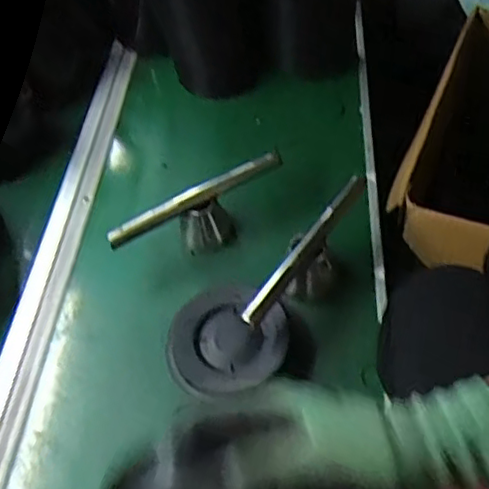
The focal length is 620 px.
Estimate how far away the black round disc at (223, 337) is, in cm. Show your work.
Edges: (166, 342), (289, 342)
Real span ~ 11.5 cm
Span in pixels = 289 - 166 = 123 px
Depth = focal length * real span / span in pixels = 620 * 11.5 / 123 = 58.0 cm
